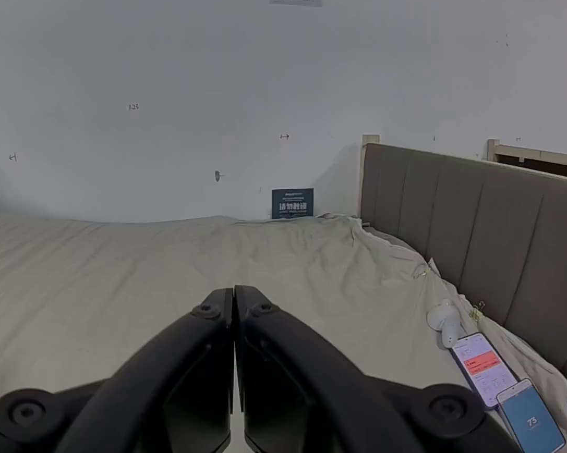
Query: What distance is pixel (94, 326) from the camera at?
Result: Somewhere near 484mm.
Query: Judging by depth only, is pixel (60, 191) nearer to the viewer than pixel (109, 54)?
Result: nope
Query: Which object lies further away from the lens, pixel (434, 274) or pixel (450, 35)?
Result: Pixel (450, 35) lies farther out.
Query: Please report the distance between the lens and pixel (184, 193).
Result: Pixel (184, 193) sits about 1140mm away.
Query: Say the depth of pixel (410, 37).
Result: 1094mm from the camera.
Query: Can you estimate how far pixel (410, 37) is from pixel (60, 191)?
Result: About 1729mm, straight-line.
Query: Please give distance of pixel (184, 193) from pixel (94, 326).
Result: About 740mm, straight-line.
